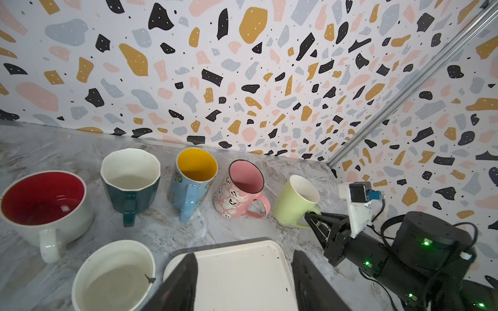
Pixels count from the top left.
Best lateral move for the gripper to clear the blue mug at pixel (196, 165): right.
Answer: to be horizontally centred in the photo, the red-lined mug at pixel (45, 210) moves right.
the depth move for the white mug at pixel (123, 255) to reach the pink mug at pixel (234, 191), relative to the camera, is farther
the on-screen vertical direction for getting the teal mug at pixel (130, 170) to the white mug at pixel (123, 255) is down
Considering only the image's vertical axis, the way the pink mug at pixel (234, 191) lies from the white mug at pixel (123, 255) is up.
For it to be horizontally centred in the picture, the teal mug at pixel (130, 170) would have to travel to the right.
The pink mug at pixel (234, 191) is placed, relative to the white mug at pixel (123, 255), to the right in this shot.
